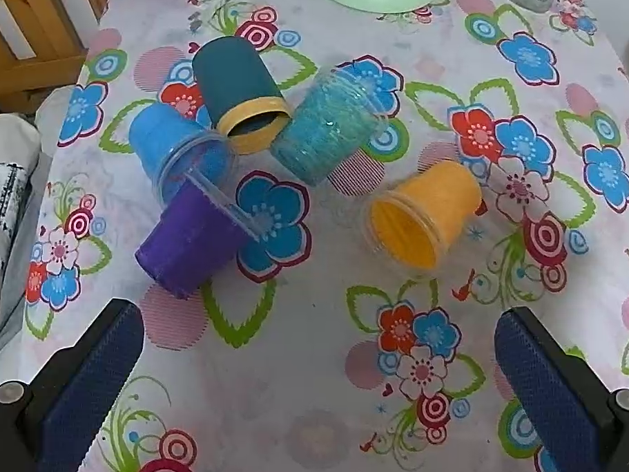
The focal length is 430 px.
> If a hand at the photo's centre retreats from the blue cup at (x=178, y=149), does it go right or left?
right
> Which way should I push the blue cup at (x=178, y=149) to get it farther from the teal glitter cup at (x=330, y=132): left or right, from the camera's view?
left
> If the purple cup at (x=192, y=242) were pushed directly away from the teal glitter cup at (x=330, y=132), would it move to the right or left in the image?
left
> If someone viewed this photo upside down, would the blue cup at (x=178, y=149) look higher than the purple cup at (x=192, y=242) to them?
no
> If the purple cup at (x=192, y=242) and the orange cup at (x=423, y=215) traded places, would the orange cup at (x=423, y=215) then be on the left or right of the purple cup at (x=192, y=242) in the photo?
left
